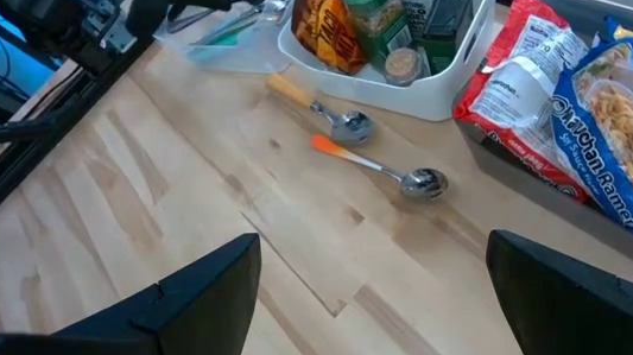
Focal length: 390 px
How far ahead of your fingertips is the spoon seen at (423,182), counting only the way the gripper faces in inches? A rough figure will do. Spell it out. Nine inches
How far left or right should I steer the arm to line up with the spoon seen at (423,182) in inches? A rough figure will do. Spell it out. Right two inches
